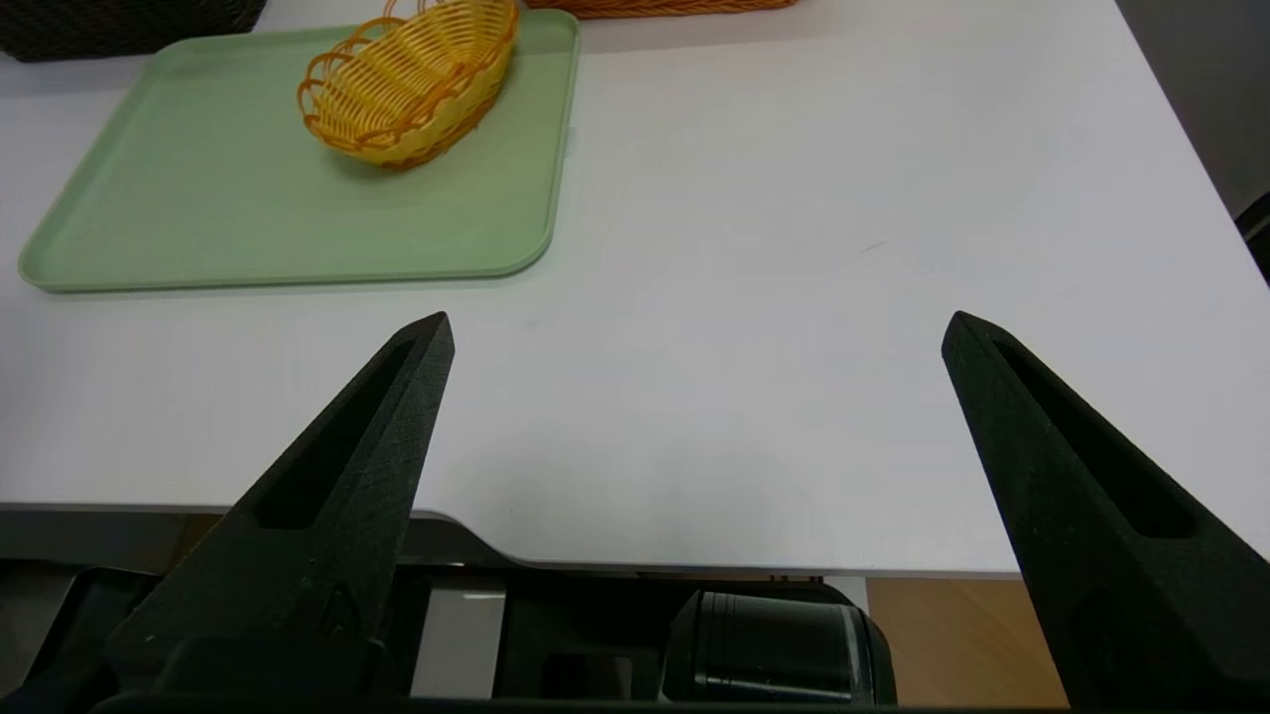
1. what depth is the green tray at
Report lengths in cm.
47.9
